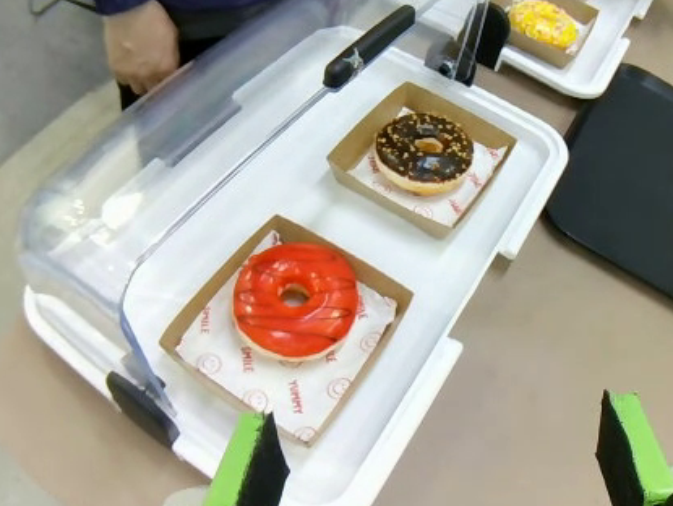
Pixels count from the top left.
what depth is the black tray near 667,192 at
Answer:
57.6 cm.
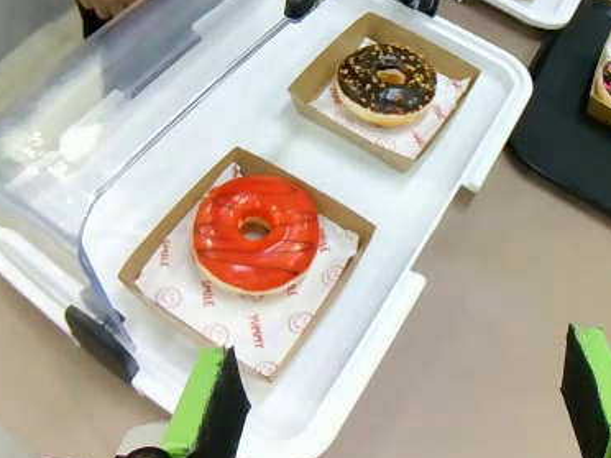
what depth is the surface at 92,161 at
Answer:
30.0 cm.
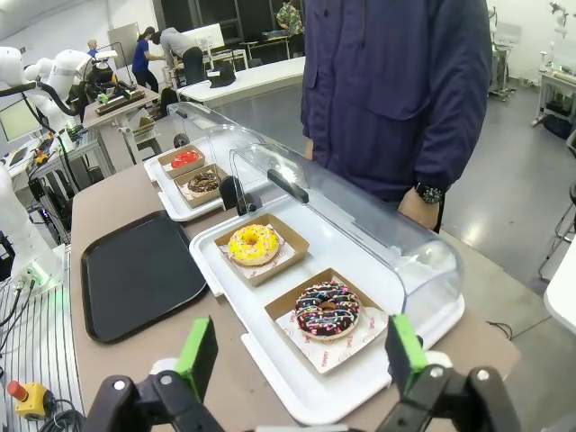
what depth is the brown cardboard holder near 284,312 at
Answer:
48.8 cm.
